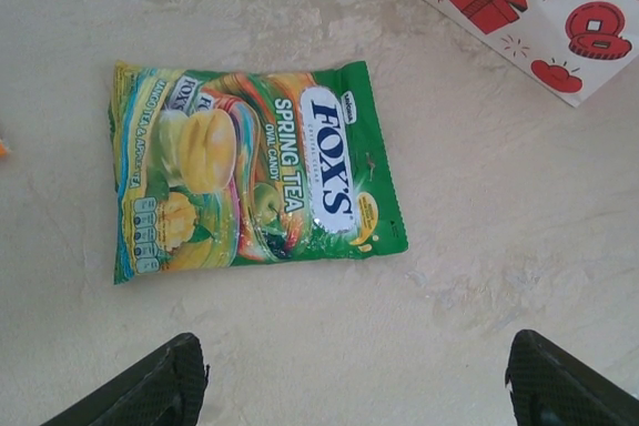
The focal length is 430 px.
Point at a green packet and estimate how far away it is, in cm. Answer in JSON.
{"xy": [242, 168], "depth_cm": 24.5}
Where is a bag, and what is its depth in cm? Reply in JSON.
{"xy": [570, 11], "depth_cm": 28.3}
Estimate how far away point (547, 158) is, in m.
0.330
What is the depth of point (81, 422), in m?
0.061
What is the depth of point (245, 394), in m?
0.236
